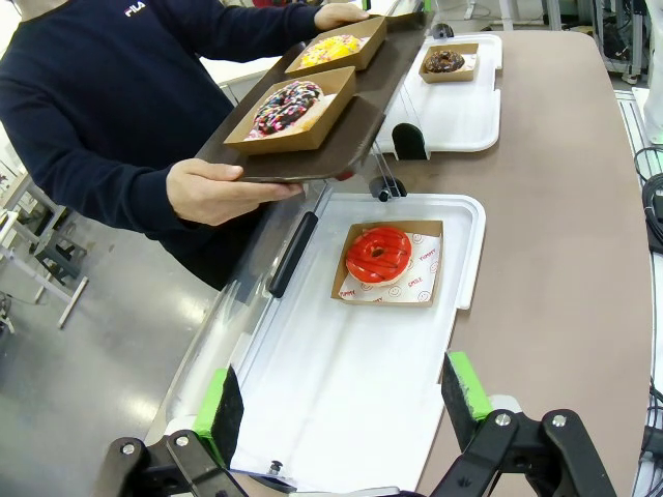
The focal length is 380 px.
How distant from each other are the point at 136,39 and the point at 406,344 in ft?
2.126

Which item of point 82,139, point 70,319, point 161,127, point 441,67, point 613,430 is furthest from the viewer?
point 70,319

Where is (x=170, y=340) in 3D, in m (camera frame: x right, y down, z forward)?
(-0.879, 0.476, 1.896)

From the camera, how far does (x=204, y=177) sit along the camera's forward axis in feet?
1.309

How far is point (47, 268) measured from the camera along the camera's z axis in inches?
103.42

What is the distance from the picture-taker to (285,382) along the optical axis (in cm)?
48.4

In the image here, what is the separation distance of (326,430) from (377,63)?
47.8 centimetres

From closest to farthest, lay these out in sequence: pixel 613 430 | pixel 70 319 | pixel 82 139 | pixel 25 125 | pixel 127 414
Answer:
pixel 613 430, pixel 25 125, pixel 82 139, pixel 127 414, pixel 70 319

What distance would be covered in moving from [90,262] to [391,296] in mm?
3101

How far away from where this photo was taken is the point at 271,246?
0.394 m

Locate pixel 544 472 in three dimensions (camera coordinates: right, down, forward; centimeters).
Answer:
(6.0, 6.1, 8.0)

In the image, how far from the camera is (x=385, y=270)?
19.71 inches

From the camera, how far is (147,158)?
58.7cm

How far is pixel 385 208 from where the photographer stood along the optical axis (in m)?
0.581

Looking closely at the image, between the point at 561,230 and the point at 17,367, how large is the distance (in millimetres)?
3871

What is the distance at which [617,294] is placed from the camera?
0.379m

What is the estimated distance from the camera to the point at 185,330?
189.8 centimetres

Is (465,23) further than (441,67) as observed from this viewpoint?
Yes

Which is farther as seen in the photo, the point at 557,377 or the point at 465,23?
the point at 465,23

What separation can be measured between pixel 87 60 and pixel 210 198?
367mm

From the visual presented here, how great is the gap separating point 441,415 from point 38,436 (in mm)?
2902

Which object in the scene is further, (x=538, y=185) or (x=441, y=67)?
(x=441, y=67)

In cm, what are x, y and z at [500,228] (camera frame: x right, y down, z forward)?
(24.6, -3.6, 50.4)
